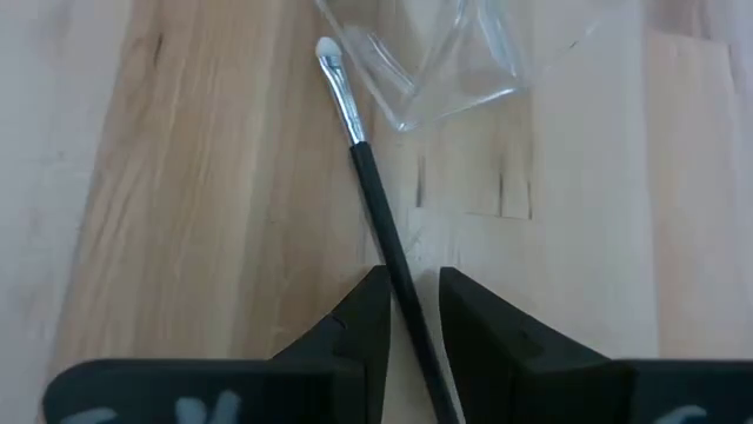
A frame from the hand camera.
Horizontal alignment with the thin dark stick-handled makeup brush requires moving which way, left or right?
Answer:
Left.
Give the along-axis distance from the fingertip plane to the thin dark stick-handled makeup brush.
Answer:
33 mm.
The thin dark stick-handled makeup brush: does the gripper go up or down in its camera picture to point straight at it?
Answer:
Up.
